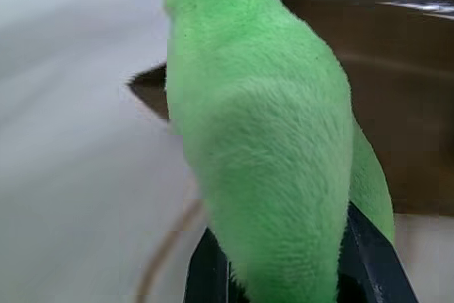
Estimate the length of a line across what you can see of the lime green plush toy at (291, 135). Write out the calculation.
Real span ≈ 2.9 cm
Endpoints: (194, 173), (352, 113)
Apparent span = √((352 - 194)² + (173 - 113)²) = 169 px
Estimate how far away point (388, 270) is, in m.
0.064
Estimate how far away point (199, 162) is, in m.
0.063
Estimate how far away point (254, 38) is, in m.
0.069
